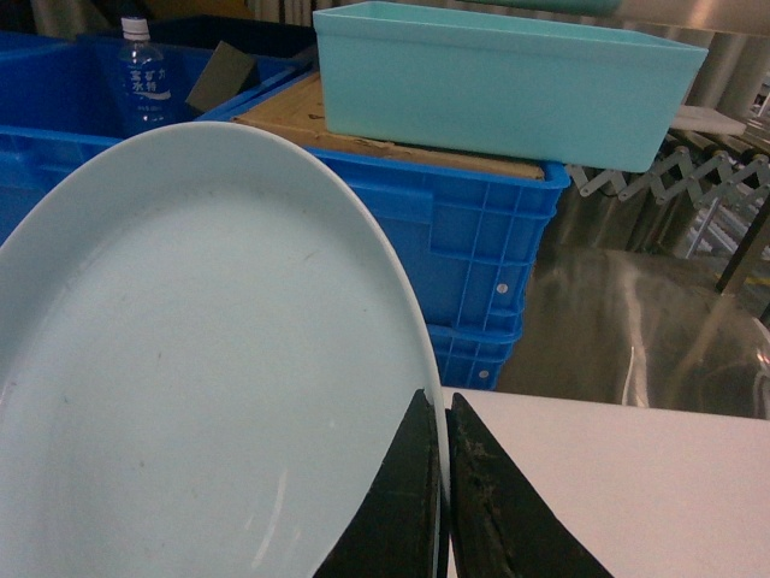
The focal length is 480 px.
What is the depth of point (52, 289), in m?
0.159
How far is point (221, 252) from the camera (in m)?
0.142
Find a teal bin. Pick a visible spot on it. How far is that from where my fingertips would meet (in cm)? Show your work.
Where the fingertips would meet: at (436, 407), depth ≈ 10.1 cm
Teal bin: at (418, 75), depth ≈ 41.5 cm
Ahead = object depth - fingertip depth = 41.5 - 10.1 = 31.4 cm
Right of the fingertips ≈ 1.2 cm
Down from the fingertips ≈ -21.7 cm
Distance = sqrt(ahead^2 + right^2 + down^2) = sqrt(31.4^2 + 1.2^2 + (-21.7)^2) = 38.2 cm
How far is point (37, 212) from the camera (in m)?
0.147
